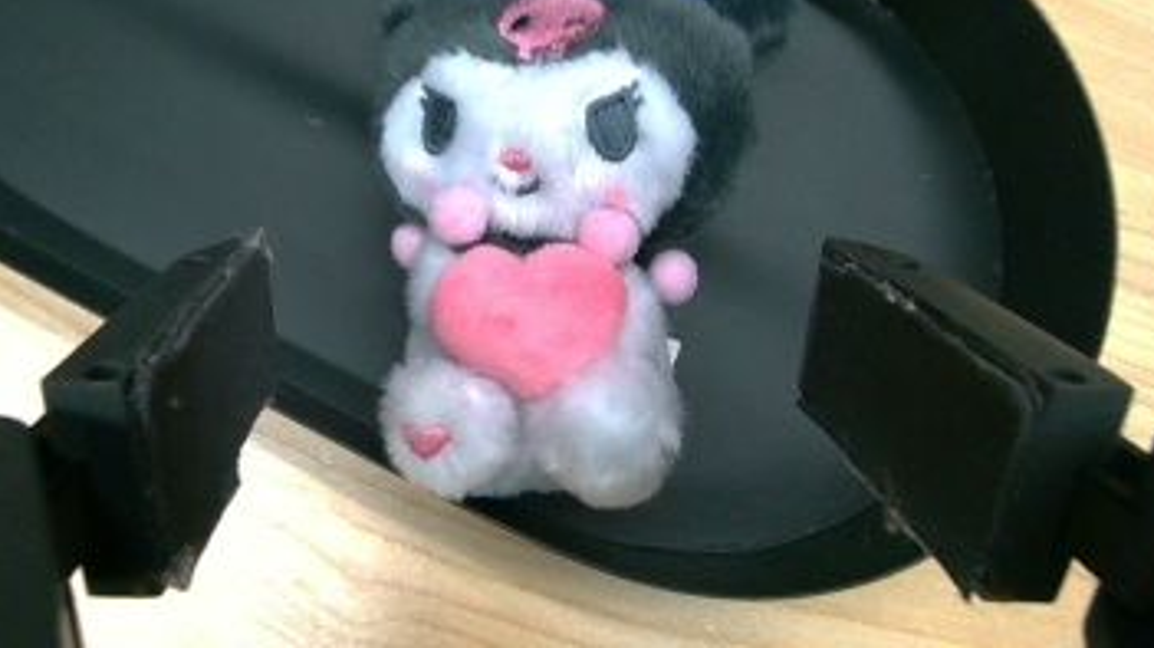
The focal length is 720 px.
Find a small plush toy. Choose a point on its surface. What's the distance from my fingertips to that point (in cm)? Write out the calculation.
Where the fingertips would meet: pixel (535, 294), depth: about 11.2 cm
Small plush toy: pixel (563, 120), depth: about 12.0 cm
Forward = object depth - fingertip depth = 12.0 - 11.2 = 0.8 cm
Right of the fingertips: about 0.5 cm
Down from the fingertips: about -2.9 cm
Total distance = sqrt(forward^2 + right^2 + down^2) = sqrt(0.8^2 + 0.5^2 + (-2.9)^2) = 3.0 cm
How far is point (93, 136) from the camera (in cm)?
17.1
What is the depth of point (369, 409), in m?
0.16
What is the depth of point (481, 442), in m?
0.11
